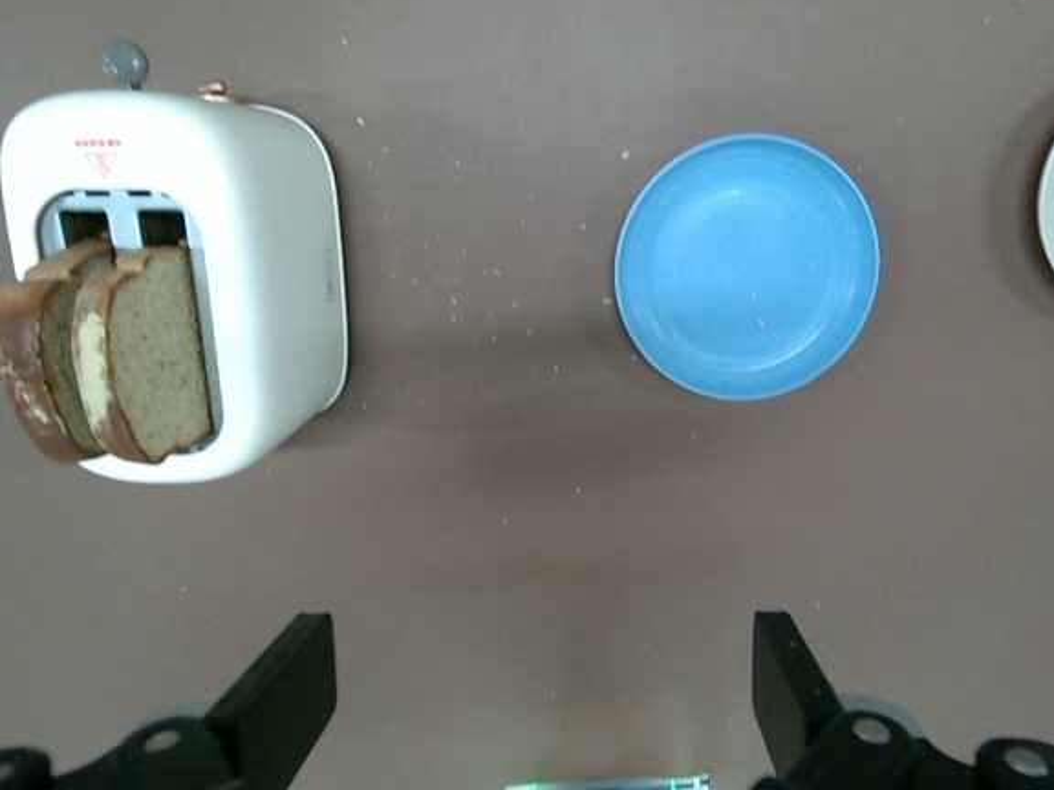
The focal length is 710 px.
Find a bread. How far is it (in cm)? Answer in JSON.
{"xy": [136, 315], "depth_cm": 34.8}
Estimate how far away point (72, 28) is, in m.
0.498
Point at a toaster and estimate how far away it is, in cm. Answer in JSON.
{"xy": [209, 172], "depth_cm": 37.4}
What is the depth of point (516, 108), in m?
0.518
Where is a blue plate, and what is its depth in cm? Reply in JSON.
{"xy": [745, 267], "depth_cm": 54.6}
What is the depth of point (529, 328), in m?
0.561
